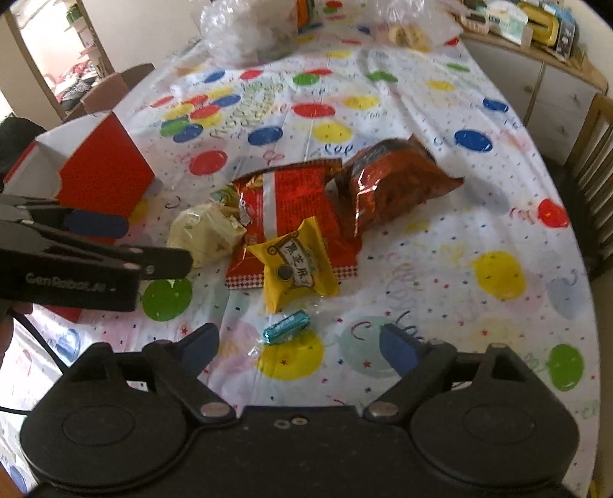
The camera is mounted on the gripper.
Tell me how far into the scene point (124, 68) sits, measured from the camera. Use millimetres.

Approx. 865 millimetres

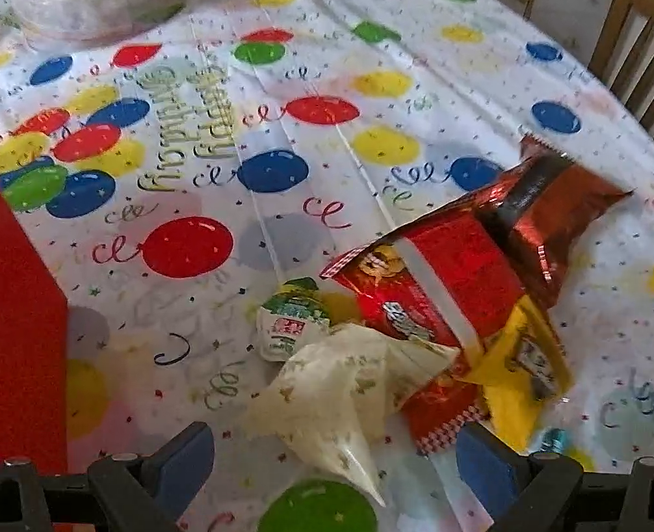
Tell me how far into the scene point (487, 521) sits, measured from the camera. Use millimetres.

Approx. 188 millimetres

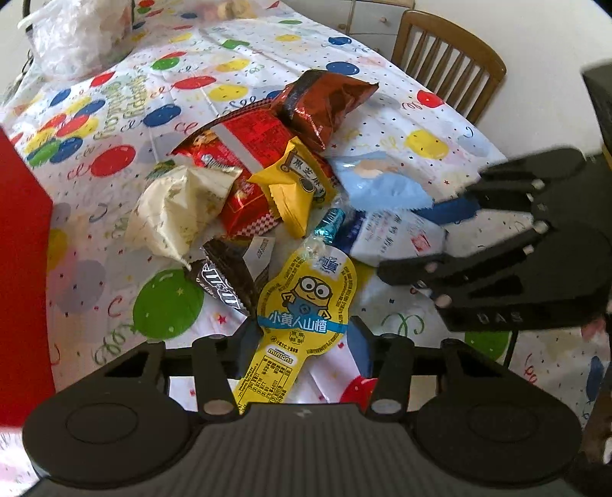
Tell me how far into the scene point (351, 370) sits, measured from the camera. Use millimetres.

Approx. 161 millimetres

